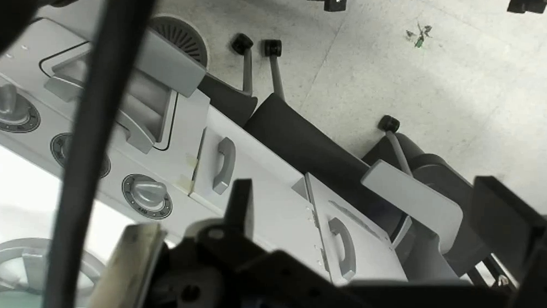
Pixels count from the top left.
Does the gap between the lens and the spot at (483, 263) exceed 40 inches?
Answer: Yes.
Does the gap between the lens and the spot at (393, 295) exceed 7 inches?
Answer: No.
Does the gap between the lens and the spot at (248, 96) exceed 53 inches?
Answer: No.
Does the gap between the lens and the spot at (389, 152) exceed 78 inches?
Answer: No.
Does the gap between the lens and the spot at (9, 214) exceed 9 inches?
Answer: Yes.
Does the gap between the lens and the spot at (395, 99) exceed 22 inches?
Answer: Yes.
